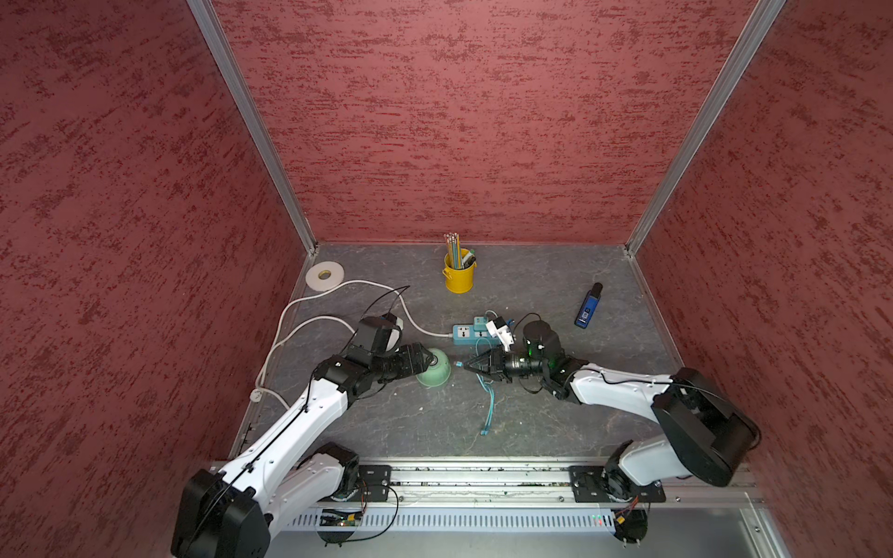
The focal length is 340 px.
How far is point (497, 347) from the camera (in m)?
0.739
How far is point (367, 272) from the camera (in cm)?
115.4
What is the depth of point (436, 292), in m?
1.105
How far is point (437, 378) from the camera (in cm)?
81.6
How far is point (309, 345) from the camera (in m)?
0.978
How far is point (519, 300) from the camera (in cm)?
108.2
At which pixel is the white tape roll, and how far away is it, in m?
(320, 279), 1.125 m
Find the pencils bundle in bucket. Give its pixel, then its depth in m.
(454, 263), 1.042 m
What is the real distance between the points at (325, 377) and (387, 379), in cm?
16.6
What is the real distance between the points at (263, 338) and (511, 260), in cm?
81.9
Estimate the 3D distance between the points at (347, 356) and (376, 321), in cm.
8.4
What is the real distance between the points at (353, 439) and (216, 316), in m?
0.432
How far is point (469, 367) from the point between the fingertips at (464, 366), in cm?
1.5
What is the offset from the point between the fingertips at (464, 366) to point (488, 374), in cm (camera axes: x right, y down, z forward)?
5.2, 0.5, -4.8
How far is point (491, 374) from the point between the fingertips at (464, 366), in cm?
9.6
